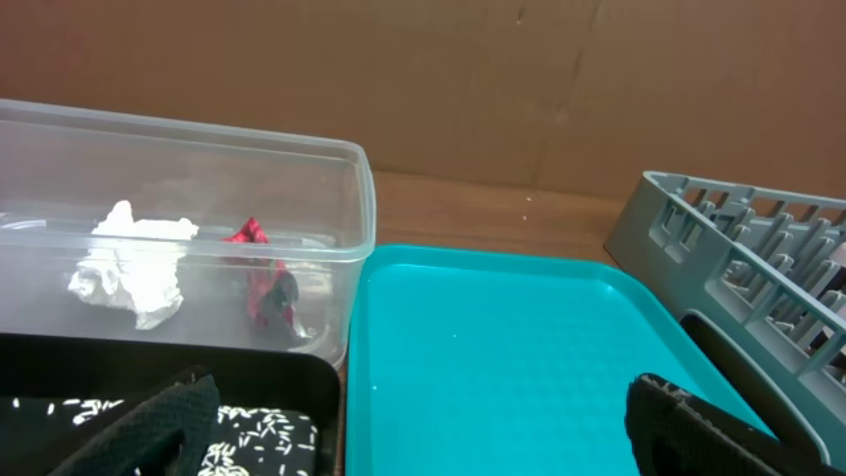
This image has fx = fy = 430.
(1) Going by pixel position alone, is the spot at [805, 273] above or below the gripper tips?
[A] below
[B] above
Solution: B
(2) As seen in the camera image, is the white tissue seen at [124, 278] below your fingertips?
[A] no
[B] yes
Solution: A
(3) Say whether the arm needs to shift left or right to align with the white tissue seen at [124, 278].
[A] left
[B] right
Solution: A
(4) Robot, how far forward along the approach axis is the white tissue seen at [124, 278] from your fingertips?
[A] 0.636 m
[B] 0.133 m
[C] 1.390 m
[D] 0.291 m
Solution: B
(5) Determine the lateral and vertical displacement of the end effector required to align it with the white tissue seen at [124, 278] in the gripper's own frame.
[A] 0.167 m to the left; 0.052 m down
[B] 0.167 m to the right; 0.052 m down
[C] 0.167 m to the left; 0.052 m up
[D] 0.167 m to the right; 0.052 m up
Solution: A
